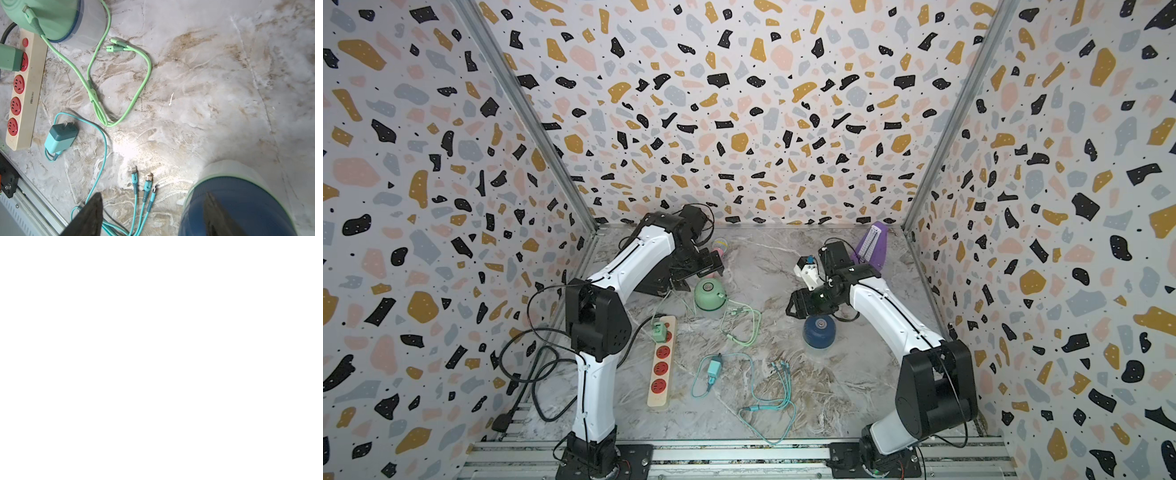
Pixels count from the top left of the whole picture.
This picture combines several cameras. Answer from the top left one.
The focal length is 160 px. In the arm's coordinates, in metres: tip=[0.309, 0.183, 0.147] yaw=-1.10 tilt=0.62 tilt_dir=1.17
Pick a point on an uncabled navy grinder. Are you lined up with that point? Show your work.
Uncabled navy grinder: at (248, 209)
Where the gripper would land if it went straight down: (194, 151)
Gap right in the picture ≈ 0.053 m
Gap up in the picture ≈ -0.009 m
Picture right, in the arm's axes = (cos(yaw), sin(yaw)) = (cos(-1.10), sin(-1.10)) = (0.454, -0.891)
Picture up, in the arm's axes = (-sin(yaw), cos(yaw)) = (0.891, 0.454)
Move = gap right × picture right + gap up × picture up = 0.053 × (0.454, -0.891) + (-0.009) × (0.891, 0.454) = (0.016, -0.051) m
Target = tip + move = (0.309, 0.183) + (0.016, -0.051) = (0.325, 0.132) m
Distance to move = √(0.016² + (-0.051)²) = 0.053 m
Lined up (within 0.02 m)? 0.053 ≥ 0.02, so no
